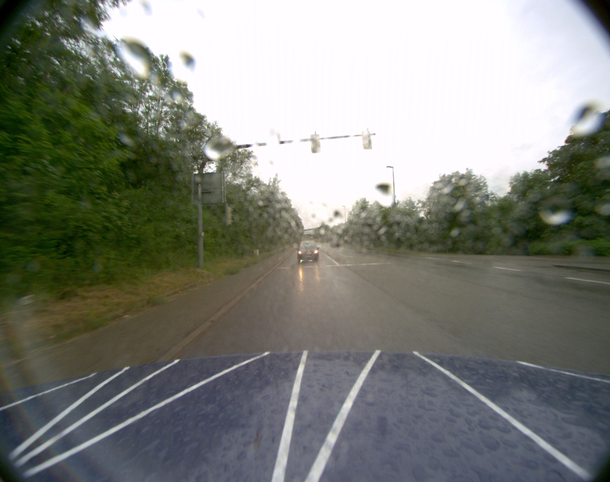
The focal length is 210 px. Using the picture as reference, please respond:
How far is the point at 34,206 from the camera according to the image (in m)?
3.89

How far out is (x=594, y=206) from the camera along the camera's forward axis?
17735 mm

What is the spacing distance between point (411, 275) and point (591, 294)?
15.8ft

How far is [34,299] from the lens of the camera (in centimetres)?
404

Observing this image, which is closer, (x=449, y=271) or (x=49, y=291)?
(x=49, y=291)

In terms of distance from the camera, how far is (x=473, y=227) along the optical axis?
79.1ft

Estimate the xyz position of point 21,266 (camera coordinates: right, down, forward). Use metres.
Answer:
(-5.17, 0.41, 3.89)

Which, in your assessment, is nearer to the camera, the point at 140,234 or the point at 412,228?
the point at 140,234

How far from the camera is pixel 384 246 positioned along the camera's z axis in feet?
97.6

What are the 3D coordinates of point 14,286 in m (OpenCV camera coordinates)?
(-4.96, 0.74, 3.64)

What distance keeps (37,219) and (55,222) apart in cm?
45

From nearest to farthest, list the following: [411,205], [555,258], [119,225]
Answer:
[119,225]
[555,258]
[411,205]

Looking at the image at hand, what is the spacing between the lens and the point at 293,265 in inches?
592

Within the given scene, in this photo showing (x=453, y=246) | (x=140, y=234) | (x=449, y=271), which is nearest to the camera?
(x=140, y=234)

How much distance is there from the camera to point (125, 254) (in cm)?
637

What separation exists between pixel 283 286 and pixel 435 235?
22.9 metres

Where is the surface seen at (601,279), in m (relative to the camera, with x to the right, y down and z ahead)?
(10.74, 1.32, 7.80)

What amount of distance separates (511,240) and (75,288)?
144 feet

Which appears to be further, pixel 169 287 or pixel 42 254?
pixel 169 287

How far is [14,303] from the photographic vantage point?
3.79m

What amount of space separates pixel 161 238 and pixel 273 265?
723 centimetres

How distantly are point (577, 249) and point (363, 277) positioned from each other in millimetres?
20800

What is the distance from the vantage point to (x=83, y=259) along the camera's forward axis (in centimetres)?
531
